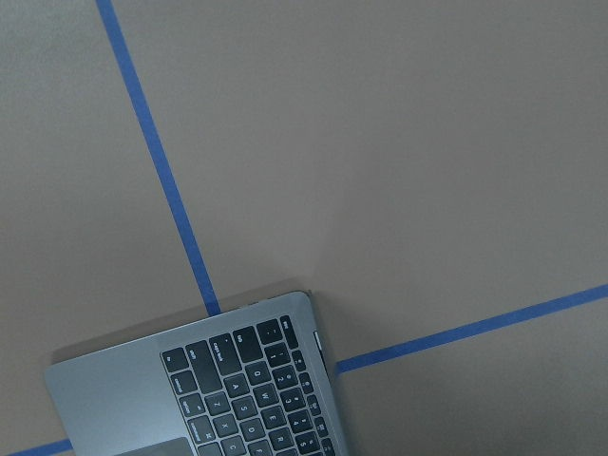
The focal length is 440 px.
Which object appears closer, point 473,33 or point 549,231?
point 473,33

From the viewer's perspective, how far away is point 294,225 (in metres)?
0.324

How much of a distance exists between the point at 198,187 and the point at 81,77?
0.362ft

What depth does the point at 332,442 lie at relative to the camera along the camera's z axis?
0.335 metres

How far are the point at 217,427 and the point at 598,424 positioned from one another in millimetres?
303

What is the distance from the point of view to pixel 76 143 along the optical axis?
315mm

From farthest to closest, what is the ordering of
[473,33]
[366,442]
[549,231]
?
[366,442], [549,231], [473,33]

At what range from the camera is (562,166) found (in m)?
0.319

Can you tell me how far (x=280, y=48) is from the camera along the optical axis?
30.4 centimetres

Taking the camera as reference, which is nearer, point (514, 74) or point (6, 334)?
point (514, 74)

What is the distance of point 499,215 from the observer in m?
0.324

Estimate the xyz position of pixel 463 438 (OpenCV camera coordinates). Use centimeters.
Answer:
(12.8, 16.8, 35.5)

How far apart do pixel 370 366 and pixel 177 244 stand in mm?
174

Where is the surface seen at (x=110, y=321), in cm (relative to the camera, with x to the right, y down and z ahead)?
(-14.6, 7.0, 33.4)

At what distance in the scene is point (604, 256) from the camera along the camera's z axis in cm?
33.0

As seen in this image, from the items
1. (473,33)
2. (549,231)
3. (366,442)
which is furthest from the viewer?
(366,442)

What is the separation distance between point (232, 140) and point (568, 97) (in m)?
0.240

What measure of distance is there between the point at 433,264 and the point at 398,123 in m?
0.107

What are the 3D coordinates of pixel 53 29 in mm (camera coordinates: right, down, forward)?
(-173, -138, 303)

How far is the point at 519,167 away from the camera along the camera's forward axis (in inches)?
12.56

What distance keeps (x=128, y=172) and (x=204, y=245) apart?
0.247ft

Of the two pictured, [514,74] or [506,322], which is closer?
[514,74]

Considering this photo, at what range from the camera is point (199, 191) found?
32.0 cm
